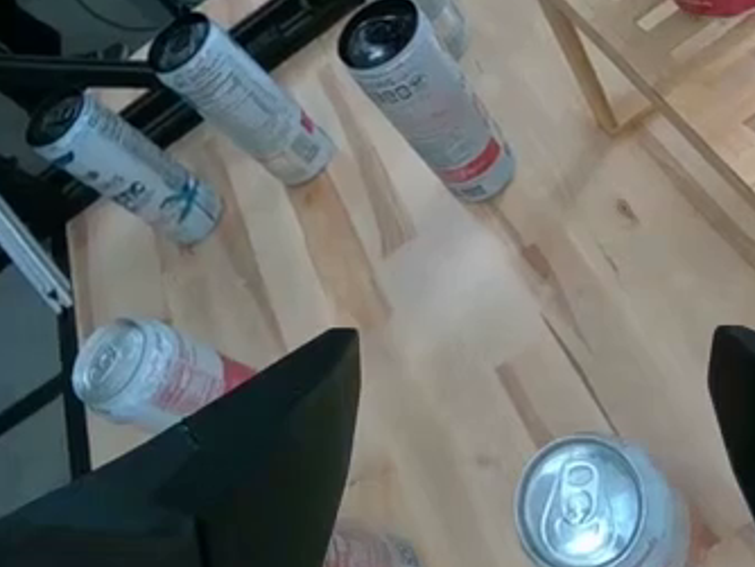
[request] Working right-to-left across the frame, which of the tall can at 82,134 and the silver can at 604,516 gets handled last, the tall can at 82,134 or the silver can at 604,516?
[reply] the tall can
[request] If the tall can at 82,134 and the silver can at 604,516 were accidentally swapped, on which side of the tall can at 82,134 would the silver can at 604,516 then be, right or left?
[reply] left
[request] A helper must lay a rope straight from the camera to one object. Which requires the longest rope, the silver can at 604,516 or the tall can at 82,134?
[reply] the tall can
